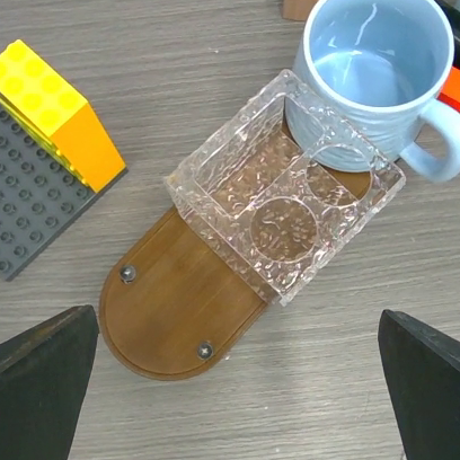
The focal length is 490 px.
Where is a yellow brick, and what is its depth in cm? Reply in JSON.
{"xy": [40, 95], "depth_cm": 29.0}
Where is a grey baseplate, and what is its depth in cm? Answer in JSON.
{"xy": [7, 194], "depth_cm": 38.0}
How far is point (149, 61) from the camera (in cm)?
41.4
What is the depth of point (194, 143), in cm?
39.7
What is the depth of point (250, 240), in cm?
26.9
